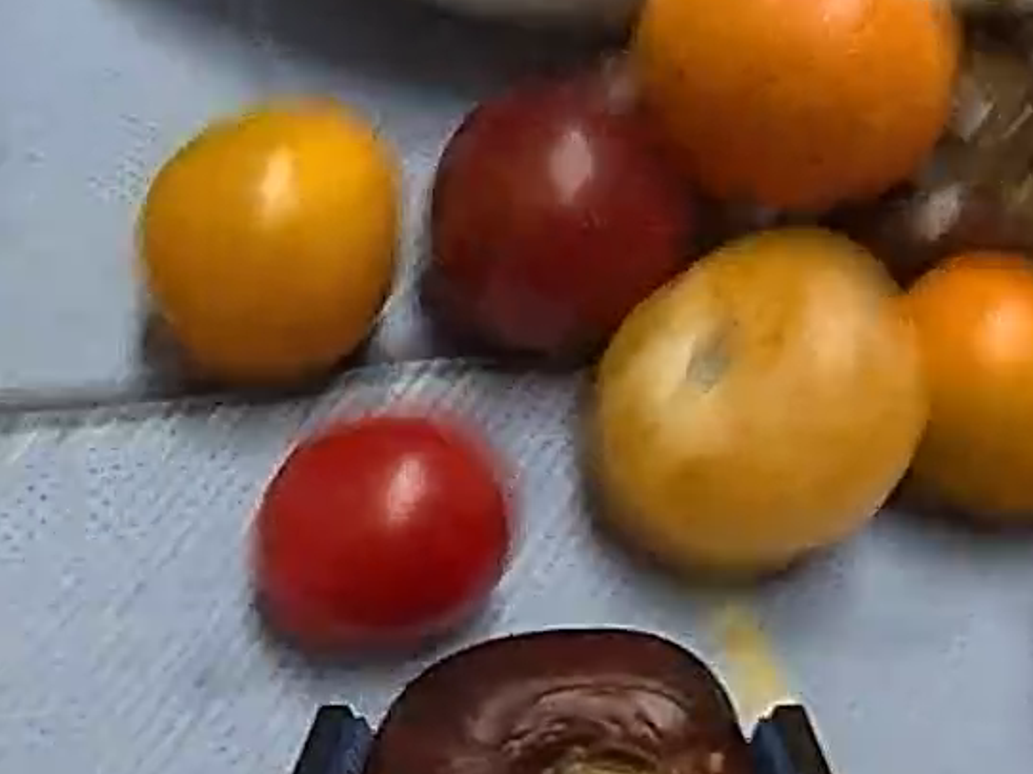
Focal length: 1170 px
Looking at the red tomato located at (387, 509) and the yellow fruit located at (759, 397), the one that is larger in real life is the yellow fruit.
Which way the red tomato located at (387, 509) moves to reach the yellow fruit located at (759, 397), left or right in the image: right.
